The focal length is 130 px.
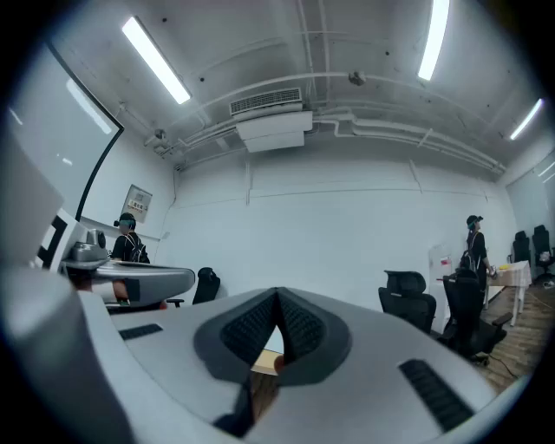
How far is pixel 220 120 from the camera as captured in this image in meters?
1.727

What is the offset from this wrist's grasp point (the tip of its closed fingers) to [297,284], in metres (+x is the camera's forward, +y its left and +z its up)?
(1.315, -0.218, -0.689)

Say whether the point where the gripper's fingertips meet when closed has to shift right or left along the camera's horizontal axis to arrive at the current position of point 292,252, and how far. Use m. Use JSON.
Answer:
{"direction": "right", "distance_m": 0.174}

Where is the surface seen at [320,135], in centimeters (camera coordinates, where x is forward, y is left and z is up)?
(205.4, -74.8, 153.4)

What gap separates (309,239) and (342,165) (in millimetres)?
1244

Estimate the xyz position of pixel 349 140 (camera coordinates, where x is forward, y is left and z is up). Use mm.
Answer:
(1913, -1225, 1414)

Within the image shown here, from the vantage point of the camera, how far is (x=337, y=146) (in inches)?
75.05

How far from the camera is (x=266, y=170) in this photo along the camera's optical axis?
202.7cm

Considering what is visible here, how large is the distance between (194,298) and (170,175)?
2.428 meters

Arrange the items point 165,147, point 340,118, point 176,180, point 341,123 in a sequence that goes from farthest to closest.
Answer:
1. point 176,180
2. point 165,147
3. point 341,123
4. point 340,118

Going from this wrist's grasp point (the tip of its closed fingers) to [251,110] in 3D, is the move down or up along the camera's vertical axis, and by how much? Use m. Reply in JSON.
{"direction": "up", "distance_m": 1.443}

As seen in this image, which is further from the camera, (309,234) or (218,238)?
(218,238)

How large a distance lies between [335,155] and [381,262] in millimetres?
1668

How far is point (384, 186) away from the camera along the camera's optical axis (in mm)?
1542

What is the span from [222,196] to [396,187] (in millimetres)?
2702

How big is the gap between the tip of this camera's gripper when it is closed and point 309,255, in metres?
1.483

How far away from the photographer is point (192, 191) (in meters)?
2.283

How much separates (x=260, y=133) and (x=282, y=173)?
0.670 meters

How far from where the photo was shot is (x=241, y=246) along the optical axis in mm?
1713

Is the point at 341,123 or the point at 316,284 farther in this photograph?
the point at 341,123

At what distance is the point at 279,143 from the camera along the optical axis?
178.6 cm

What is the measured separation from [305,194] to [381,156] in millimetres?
1480

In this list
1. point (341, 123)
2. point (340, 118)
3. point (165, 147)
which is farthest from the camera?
point (165, 147)

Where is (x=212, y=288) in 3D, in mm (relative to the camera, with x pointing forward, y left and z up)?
(1459, 839, -859)

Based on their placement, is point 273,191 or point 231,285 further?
point 273,191

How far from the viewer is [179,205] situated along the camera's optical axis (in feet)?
7.404

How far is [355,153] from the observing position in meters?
1.804
